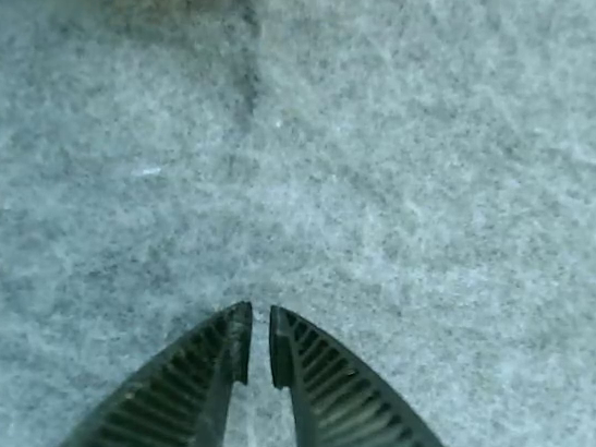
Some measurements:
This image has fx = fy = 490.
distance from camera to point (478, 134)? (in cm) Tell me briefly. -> Around 14.5 cm.
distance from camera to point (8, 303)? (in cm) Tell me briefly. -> Around 12.6 cm.
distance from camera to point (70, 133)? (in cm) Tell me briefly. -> Around 13.4 cm.
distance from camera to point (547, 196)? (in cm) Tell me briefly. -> Around 14.5 cm.
